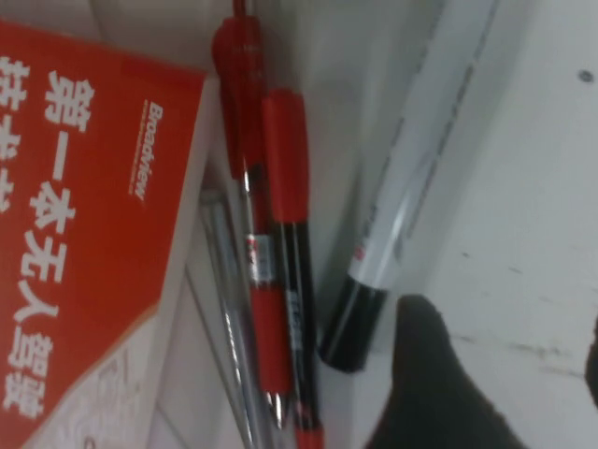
Give the depth of the surface at (495,297) relative to the camera. In inches, please.
The surface at (495,297) sits about 7.6 inches away.

Estimate depth: the marker at (418,192). In inches, please.
6.9 inches.

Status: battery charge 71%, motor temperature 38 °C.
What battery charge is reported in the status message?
71%

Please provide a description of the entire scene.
An orange-red book with white Chinese text lies on the left, beside several pens resting on a pale surface. To their right is a whitish cylindrical object with a black end, set at an angle. Dark, blurred shapes, apparently parts of the gripper, intrude at the lower right, and there are small dark marks on the pale surface.

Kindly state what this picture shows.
The picture shows a close view of an orange-red book, several pens and a white cylinder with a black end on a pale surface, with dark gripper parts at the lower right.

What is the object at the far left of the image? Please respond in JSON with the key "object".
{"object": "book"}

